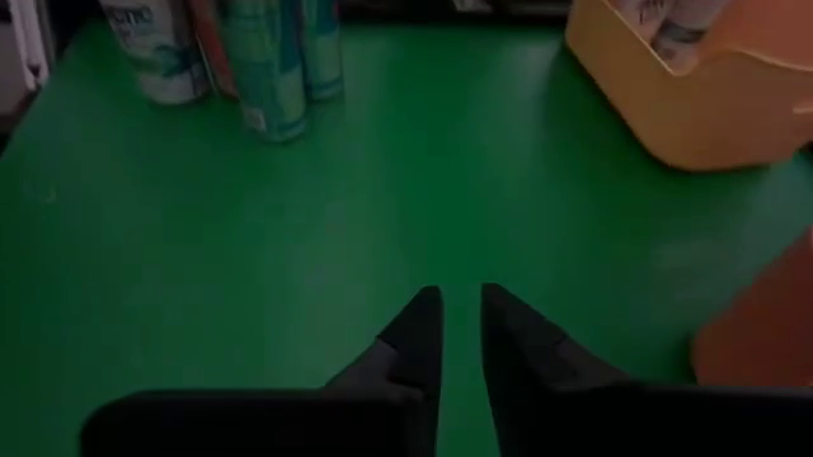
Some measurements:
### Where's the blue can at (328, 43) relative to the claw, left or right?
left

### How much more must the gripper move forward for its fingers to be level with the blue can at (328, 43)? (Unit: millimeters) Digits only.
283

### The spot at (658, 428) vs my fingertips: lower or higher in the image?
lower

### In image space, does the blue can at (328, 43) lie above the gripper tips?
yes

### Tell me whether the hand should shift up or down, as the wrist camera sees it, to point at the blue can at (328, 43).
up

